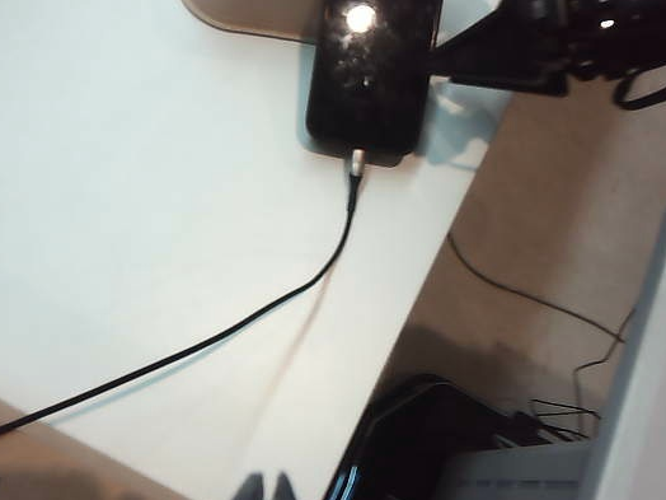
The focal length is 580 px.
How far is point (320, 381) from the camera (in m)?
0.372
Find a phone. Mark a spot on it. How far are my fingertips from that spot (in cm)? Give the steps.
Where the fingertips would meet: pixel (268, 496), depth ≈ 9.5 cm
Phone: pixel (383, 1), depth ≈ 39.4 cm
Forward = object depth − fingertip depth = 39.4 − 9.5 = 29.9 cm
Right of the fingertips ≈ 4.9 cm
Down from the fingertips ≈ -21.7 cm
Distance = √(forward² + right² + down²) = √(29.9² + 4.9² + (-21.7)²) = 37.3 cm
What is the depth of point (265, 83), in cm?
42.1
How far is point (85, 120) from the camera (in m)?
0.384
